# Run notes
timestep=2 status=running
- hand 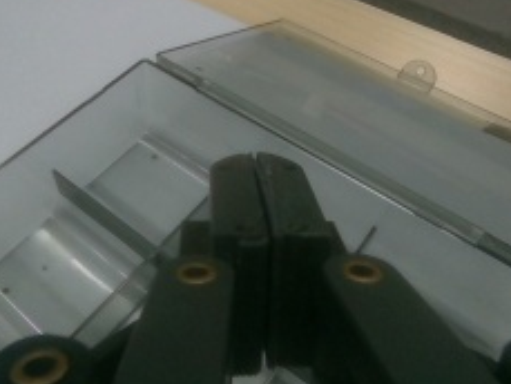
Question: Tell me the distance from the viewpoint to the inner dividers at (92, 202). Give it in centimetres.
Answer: 19.6

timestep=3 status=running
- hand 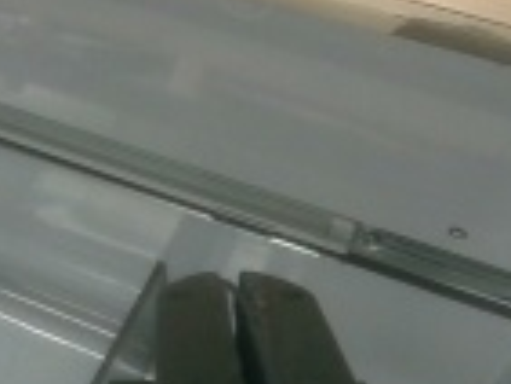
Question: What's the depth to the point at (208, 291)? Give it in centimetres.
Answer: 11.2

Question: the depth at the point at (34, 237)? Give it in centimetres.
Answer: 15.5

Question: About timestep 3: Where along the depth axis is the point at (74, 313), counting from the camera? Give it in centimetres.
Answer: 15.9

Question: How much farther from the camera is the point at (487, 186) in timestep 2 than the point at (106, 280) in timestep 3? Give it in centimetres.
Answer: 7.7

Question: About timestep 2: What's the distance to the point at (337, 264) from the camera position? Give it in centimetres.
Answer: 7.4

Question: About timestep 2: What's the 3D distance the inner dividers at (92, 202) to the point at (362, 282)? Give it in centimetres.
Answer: 15.0

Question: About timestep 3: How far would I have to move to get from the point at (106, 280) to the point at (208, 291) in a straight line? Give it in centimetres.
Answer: 5.0

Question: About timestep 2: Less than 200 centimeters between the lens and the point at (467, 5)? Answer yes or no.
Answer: yes

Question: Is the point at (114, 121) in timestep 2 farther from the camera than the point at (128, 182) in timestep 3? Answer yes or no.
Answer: yes

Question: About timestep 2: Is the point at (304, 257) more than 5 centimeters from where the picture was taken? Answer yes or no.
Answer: yes

